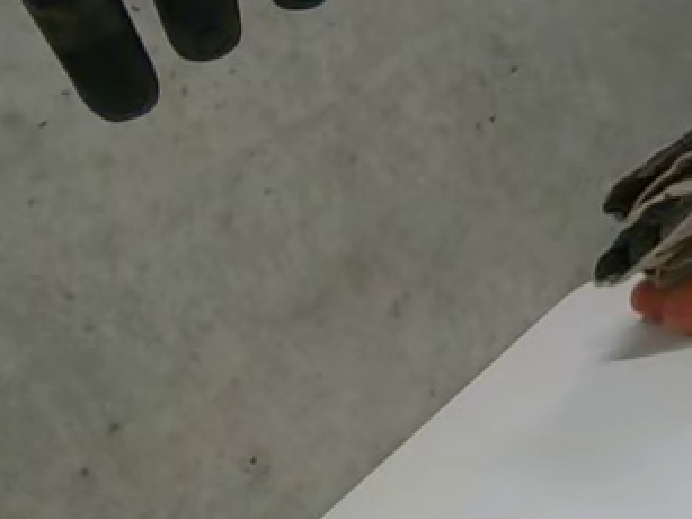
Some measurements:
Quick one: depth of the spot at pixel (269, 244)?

roughly 79.6 centimetres

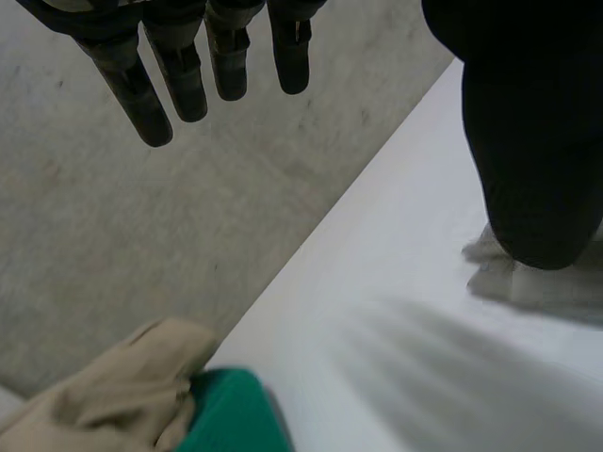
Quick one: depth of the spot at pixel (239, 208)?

roughly 69.0 centimetres

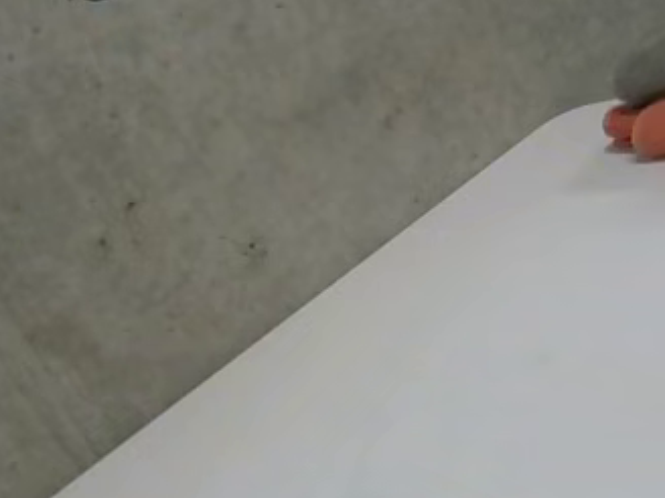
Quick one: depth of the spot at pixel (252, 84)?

roughly 75.6 centimetres

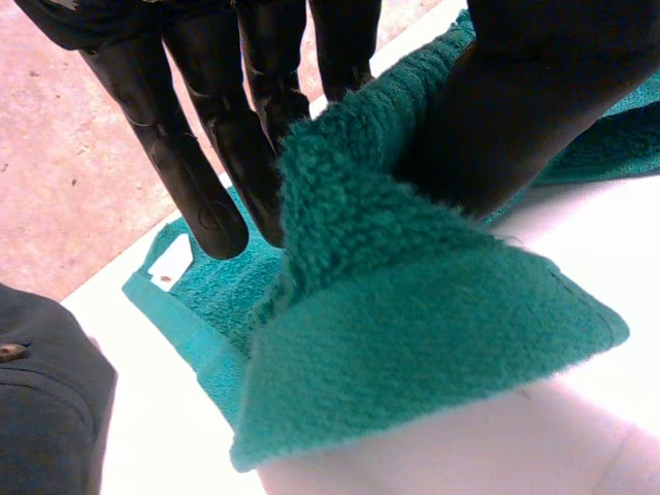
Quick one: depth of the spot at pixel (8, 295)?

roughly 24.8 centimetres

